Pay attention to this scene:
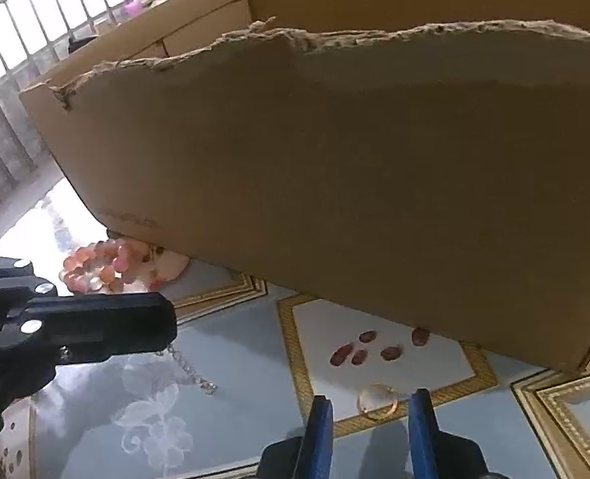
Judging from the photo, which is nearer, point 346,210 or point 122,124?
point 346,210

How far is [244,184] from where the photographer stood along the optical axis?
13.9cm

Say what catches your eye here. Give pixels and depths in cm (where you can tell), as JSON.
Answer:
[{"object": "thin silver chain", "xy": [192, 373]}, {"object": "cardboard box", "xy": [371, 176], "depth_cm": 10.6}, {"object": "small gold ring", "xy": [380, 402]}]

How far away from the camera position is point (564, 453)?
9.6 cm

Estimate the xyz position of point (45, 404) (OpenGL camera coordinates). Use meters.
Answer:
(-0.128, -0.074, -0.176)

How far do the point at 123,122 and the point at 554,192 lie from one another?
0.476 ft

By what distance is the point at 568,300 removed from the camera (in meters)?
0.09

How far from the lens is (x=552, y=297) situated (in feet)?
0.32

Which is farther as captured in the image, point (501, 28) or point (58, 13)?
point (58, 13)

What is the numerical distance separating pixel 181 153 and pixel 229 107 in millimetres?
38

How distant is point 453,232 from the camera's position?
10.2 centimetres

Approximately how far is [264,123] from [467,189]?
0.06 metres

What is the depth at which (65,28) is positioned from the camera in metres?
2.00

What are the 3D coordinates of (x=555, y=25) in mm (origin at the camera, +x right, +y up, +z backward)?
(41, 39, -57)

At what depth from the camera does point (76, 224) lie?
295 millimetres

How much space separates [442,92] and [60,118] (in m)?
0.18

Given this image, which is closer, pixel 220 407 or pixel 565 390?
pixel 565 390

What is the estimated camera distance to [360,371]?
14.1 cm
